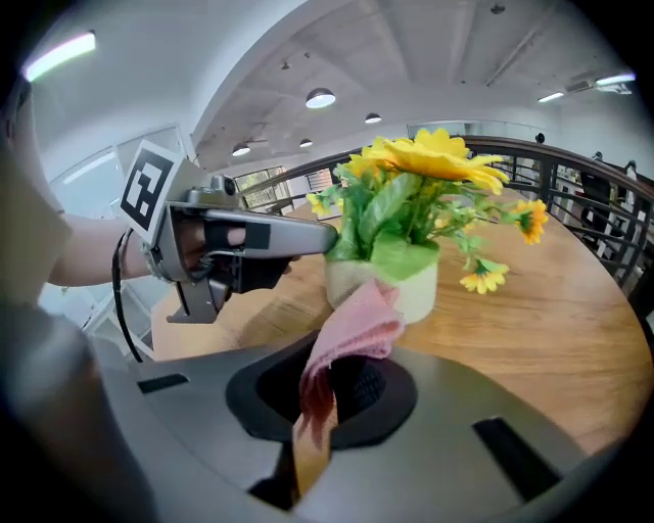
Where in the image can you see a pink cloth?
(357,324)

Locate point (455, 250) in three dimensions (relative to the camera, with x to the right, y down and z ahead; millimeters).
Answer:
(210, -11, 215)

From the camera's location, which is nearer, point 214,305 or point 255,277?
point 214,305

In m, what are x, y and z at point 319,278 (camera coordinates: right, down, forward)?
(-0.014, 0.034, 0.250)

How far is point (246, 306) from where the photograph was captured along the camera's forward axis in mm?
226

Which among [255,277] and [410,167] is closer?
[410,167]

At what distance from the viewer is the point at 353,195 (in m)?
0.125

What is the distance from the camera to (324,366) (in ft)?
0.260

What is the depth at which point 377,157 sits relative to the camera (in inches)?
4.01

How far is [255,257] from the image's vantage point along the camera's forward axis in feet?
0.372

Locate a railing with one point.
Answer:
(573, 173)

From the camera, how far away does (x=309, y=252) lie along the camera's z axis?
12.5cm

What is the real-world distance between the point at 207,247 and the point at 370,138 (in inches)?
241.61

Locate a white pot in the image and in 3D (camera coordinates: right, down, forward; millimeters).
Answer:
(422, 291), at (87, 32, 129)

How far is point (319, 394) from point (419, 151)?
17.0 centimetres

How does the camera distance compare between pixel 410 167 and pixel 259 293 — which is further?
pixel 259 293

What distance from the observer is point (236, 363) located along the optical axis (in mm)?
57

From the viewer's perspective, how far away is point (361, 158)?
11.6 cm

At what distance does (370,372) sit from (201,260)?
145 mm

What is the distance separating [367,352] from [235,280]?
0.146 m
